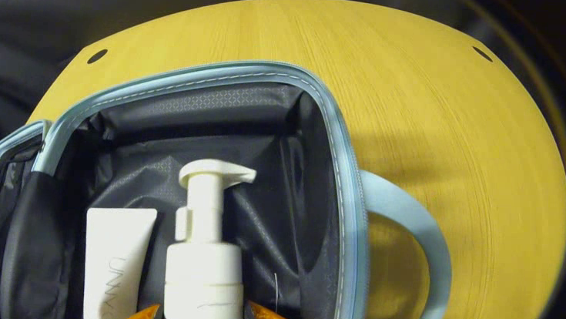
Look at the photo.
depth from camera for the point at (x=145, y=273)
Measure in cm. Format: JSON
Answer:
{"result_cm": 14.3}
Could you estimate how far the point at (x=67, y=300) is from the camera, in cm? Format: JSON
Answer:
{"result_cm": 11.0}
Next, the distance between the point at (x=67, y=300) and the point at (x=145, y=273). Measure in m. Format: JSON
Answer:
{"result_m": 0.084}
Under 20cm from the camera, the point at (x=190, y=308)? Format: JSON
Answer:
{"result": true}
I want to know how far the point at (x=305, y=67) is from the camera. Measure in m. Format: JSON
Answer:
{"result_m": 0.276}
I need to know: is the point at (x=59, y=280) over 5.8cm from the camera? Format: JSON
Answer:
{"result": true}
